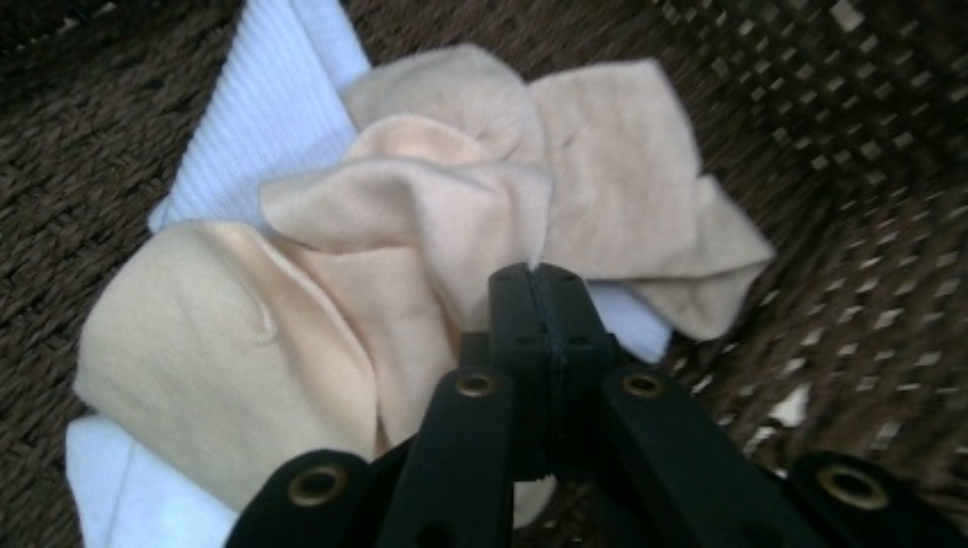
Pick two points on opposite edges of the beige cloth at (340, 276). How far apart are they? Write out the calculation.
Real size: about 20.2 cm
Opposite edges: (79, 371), (695, 148)
Size in pixels = sqrt((695 - 79)^2 + (371 - 148)^2) = 655 px
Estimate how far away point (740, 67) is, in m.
0.223
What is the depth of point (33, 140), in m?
0.155
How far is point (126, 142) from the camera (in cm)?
16.3
